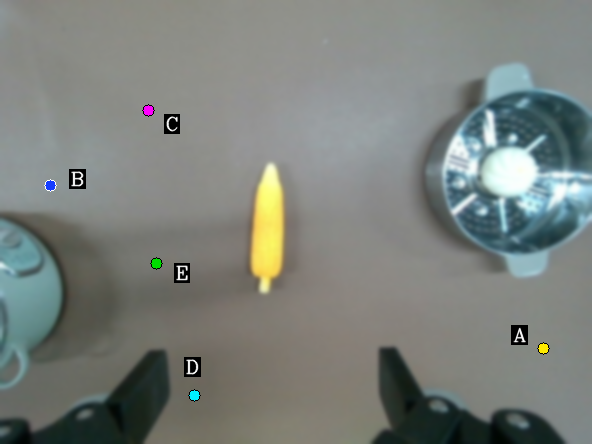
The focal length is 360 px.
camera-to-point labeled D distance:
63.9 cm
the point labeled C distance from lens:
56.7 cm
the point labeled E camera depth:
60.5 cm
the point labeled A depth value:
62.7 cm
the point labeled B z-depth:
58.4 cm
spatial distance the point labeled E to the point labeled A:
69.1 cm
